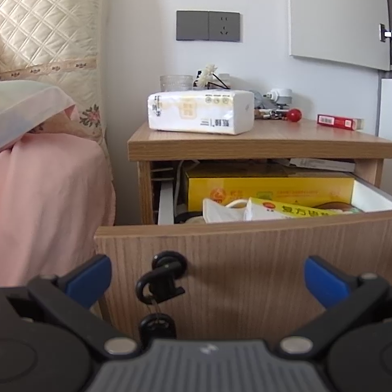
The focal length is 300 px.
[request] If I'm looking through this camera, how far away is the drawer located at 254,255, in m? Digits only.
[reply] 0.197
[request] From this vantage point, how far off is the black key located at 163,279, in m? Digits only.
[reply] 0.172
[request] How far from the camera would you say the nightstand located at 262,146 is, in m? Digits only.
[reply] 0.365
